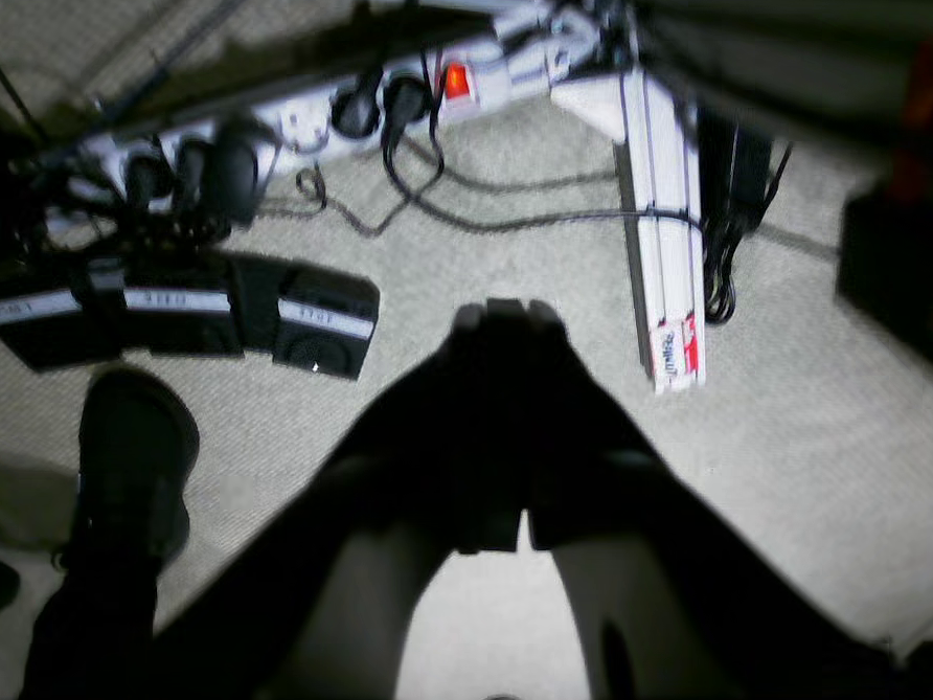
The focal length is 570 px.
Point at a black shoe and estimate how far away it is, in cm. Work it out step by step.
Pixel: (136, 430)
Edges: (123, 559), (149, 375)
Apparent size = √((149 - 123)² + (559 - 375)²) = 186 px
Physical size ≈ 18.5 cm
Depth = focal length × physical size / apparent size = 570 × 18.5 / 186 = 56.7 cm
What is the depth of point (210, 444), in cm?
63.8
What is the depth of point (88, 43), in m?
0.434
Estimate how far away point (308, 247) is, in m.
0.524
